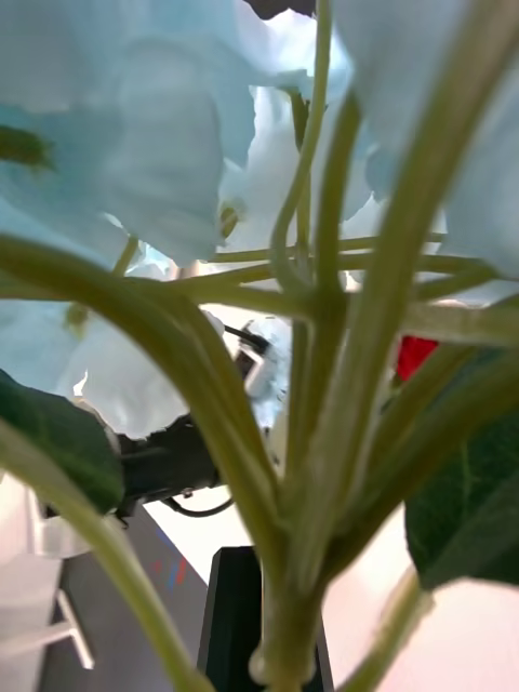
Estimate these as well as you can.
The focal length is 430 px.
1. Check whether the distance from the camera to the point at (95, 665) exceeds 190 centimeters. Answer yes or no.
yes
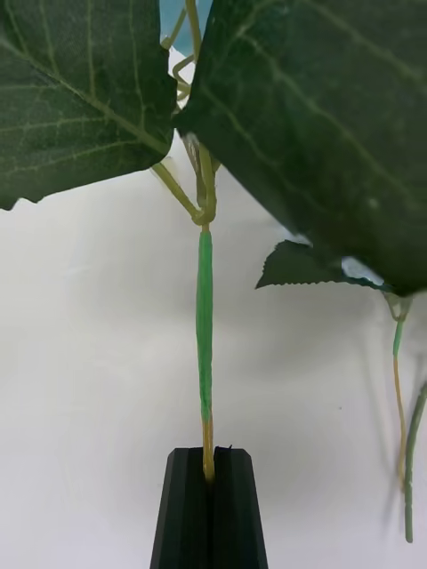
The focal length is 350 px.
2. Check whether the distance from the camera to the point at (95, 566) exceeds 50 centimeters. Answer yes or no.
no
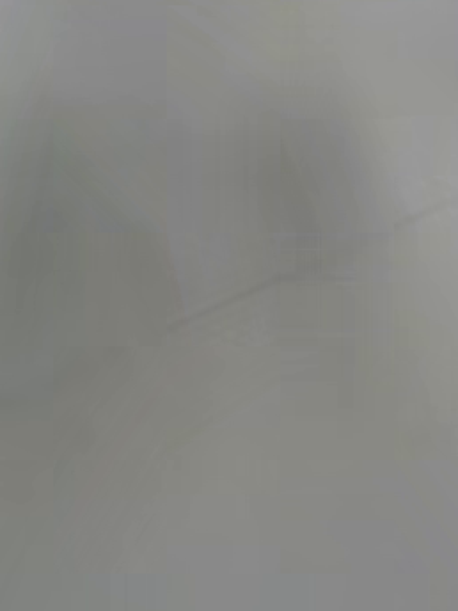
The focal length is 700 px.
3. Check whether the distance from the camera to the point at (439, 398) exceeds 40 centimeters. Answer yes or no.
no
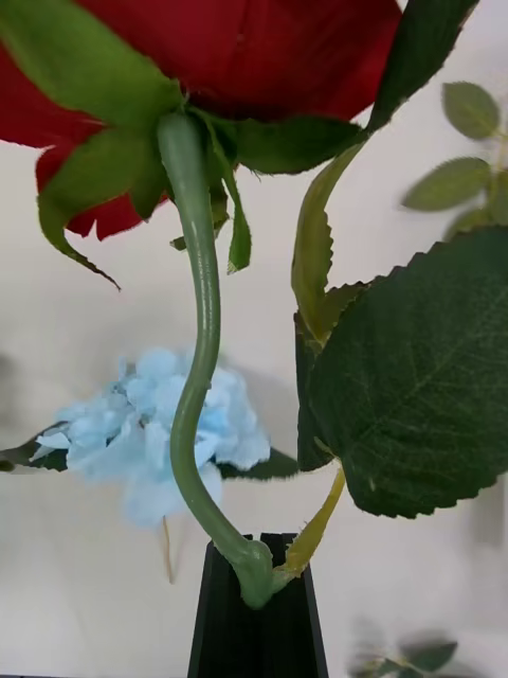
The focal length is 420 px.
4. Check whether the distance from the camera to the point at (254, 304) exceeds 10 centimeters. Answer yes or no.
yes
